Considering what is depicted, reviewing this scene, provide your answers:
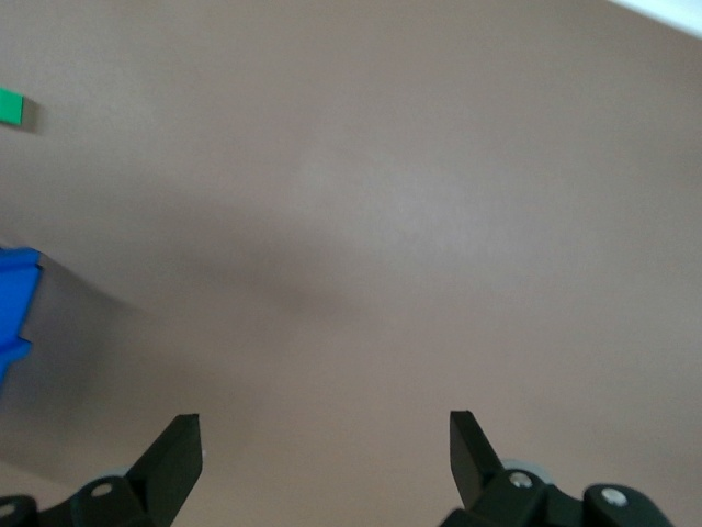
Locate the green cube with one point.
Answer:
(9, 107)

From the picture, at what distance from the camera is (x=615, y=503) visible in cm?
9.2

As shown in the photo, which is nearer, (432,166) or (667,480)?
(432,166)

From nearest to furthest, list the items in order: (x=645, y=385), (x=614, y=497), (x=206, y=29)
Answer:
(x=614, y=497)
(x=206, y=29)
(x=645, y=385)

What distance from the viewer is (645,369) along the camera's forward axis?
21.23 inches

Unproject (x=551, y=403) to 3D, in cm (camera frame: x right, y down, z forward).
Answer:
(25.6, 17.9, 54.6)

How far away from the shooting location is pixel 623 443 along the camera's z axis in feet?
1.808

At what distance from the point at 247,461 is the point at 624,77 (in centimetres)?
67.0

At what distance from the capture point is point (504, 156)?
0.510 meters

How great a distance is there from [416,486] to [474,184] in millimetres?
399

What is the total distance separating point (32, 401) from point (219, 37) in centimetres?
52.2

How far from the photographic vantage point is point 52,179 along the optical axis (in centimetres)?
51.8

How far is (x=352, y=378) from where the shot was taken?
1.785ft

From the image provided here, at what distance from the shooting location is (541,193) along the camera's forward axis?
20.26 inches

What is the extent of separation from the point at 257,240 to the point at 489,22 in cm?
37.8

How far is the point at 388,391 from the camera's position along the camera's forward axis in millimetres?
546

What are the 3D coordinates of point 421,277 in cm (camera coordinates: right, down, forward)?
(8.4, 1.5, 52.8)

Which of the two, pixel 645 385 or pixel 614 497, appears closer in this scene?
pixel 614 497
